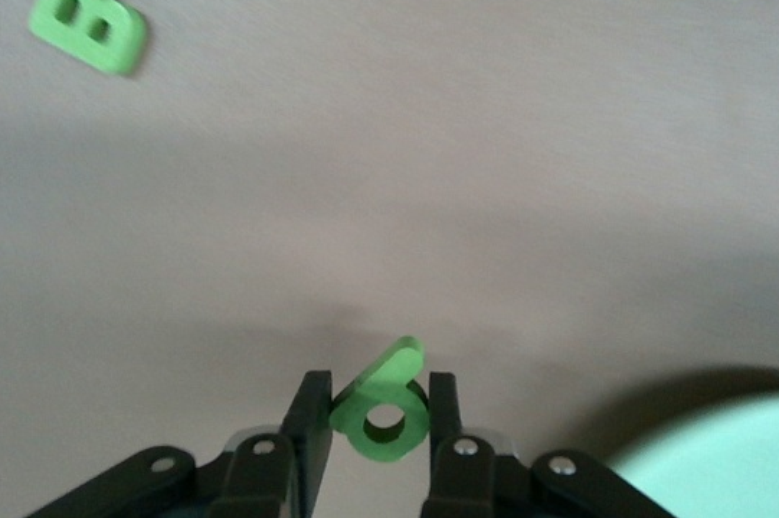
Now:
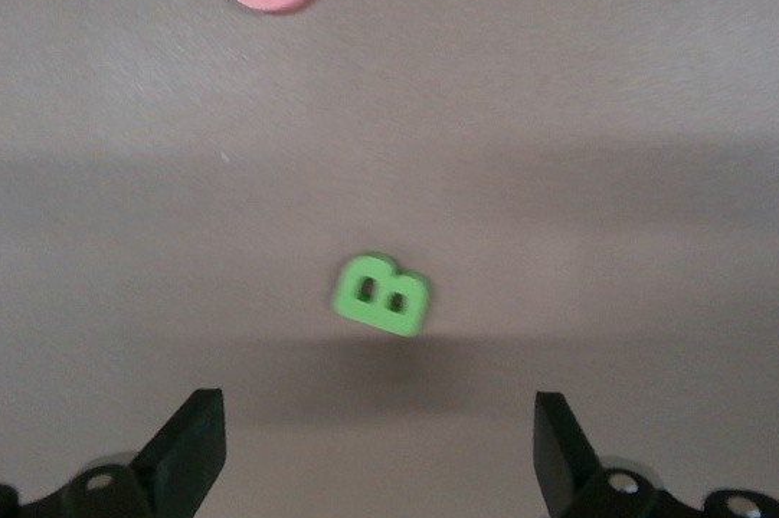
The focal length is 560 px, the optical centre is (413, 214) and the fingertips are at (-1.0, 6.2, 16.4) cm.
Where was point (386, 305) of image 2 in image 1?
[88, 32]
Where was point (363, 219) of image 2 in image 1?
out of view
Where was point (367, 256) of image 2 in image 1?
out of view
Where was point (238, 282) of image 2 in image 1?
out of view
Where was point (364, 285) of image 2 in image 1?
[66, 4]
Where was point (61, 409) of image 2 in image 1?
out of view
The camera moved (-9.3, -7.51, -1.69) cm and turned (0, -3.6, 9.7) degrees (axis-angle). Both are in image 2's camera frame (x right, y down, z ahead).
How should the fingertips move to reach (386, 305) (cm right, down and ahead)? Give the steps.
Match in image 1: (88, 32)
Lens distortion: small
Without the rotation = (88, 32) rotated by (0, 3.6, -9.7) degrees = (109, 91)
Disparity in x = 109 − 386 = -277 px
Pixels from centre = 109 − 413 = -304 px
Depth = (focal length × move right − pixels from centre × move ahead) / disparity = (560 × (-9.3) − (-304) × (-1.69)) / (-277) = (-5208 − 513.76) / (-277) = -5721.76 / (-277) = 20.7 cm
Right of the camera = (x − centre x) × depth / focal length = (386 − 413) × 20.7 / 560 = -1.0 cm
Down from the camera = (y − centre y) × depth / focal length = (305 − 214) × 20.7 / 560 = 3.4 cm
Offset = (right, down, depth) − fingertips = (-1.0, 3.4, 20.7) − (-1.0, 6.2, 16.4) = (0.0, -2.8, 4.3) cm
Between the fingers? no
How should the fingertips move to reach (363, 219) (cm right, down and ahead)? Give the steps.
Match in image 1: out of view, so can't triangulate
Depth by eye ≈ 20.7 cm
Right of the camera = (x − centre x) × depth / focal length = (363 − 413) × 20.7 / 560 = -1.8 cm
Down from the camera = (y − centre y) × depth / focal length = (219 − 214) × 20.7 / 560 = 0.2 cm
Offset = (right, down, depth) − fingertips = (-1.8, 0.2, 20.7) − (-1.0, 6.2, 16.4) = (-0.8, -6.0, 4.3) cm
Between the fingers? no
